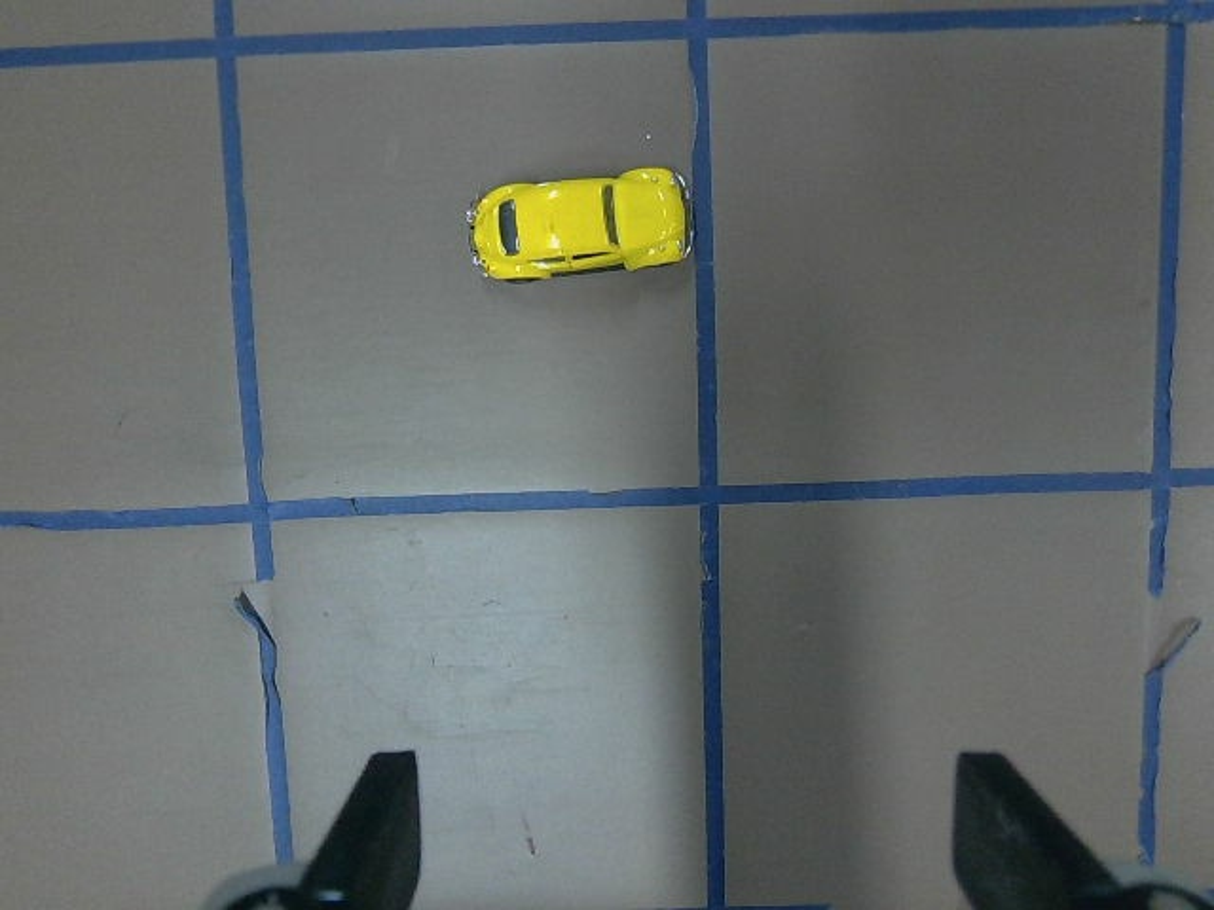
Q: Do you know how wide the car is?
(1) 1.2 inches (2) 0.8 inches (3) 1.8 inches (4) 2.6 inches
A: 3
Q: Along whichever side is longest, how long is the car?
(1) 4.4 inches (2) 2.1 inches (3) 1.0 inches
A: 1
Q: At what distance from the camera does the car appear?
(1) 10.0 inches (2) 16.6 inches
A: 2
